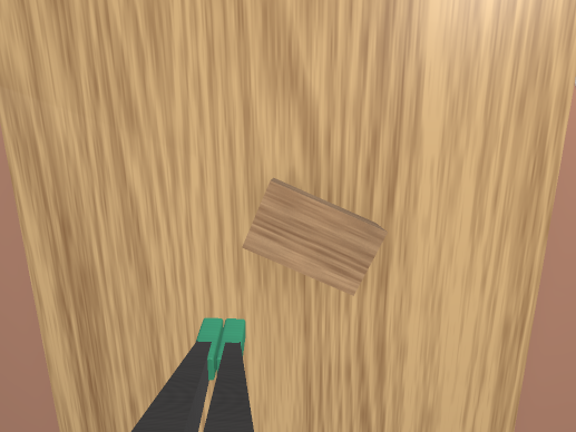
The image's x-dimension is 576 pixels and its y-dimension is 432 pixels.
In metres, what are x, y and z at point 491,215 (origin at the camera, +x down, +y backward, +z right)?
(0.001, -0.209, 0.121)

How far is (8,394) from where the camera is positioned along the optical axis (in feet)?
0.788

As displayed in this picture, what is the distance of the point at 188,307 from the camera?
223 mm

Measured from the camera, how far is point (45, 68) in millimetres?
200

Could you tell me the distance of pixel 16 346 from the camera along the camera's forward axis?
0.233m

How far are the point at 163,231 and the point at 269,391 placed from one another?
13.4 cm

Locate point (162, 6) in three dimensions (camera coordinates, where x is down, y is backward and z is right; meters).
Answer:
(-0.116, -0.194, -0.071)

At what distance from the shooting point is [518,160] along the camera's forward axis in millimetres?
204

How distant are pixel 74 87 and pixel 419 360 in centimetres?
27.8

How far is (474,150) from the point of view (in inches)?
8.01

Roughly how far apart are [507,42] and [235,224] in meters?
0.180

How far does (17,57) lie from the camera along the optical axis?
0.654 feet

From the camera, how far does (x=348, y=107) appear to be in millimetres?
201
